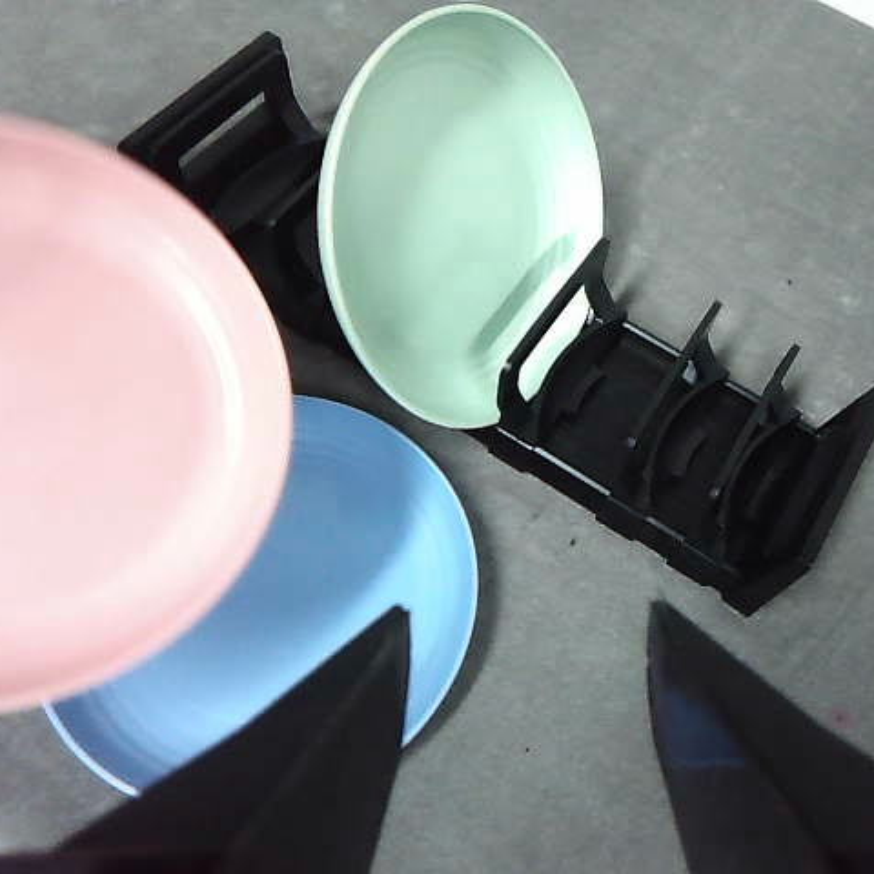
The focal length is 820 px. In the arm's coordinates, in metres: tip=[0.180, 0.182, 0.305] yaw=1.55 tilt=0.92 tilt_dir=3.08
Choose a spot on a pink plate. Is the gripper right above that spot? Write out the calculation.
Pink plate: pixel (84, 403)
Going straight down, the gripper lands at: (486, 832)
Error right in the image ~ -0.158 m
Error up in the image ~ 0.131 m
Image right, in the arm's axes = (cos(yaw), sin(yaw)) = (cos(1.55), sin(1.55)) = (0.021, 1.000)
Image up, in the arm's axes = (-sin(yaw), cos(yaw)) = (-1.000, 0.021)
Move = error right * image right + error up * image up = -0.158 * (0.021, 1.000) + 0.131 * (-1.000, 0.021) = (-0.134, -0.155) m
Target = tip + move = (0.180, 0.182) + (-0.134, -0.155) = (0.046, 0.027) m
Distance to move = sqrt((-0.134)**2 + (-0.155)**2) = 0.205 m
Lined up (within 0.02 m)? 0.205 >= 0.02, so no
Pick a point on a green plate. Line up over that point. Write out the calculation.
Green plate: pixel (459, 208)
Going straight down, the gripper lands at: (486, 832)
Error right in the image ~ -0.025 m
Error up in the image ~ 0.281 m
Image right, in the arm's axes = (cos(yaw), sin(yaw)) = (cos(1.55), sin(1.55)) = (0.021, 1.000)
Image up, in the arm's axes = (-sin(yaw), cos(yaw)) = (-1.000, 0.021)
Move = error right * image right + error up * image up = -0.025 * (0.021, 1.000) + 0.281 * (-1.000, 0.021) = (-0.282, -0.019) m
Target = tip + move = (0.180, 0.182) + (-0.282, -0.019) = (-0.102, 0.163) m
Distance to move = sqrt((-0.282)**2 + (-0.019)**2) = 0.283 m
Lined up before moving (within 0.02 m)? 0.283 >= 0.02, so no
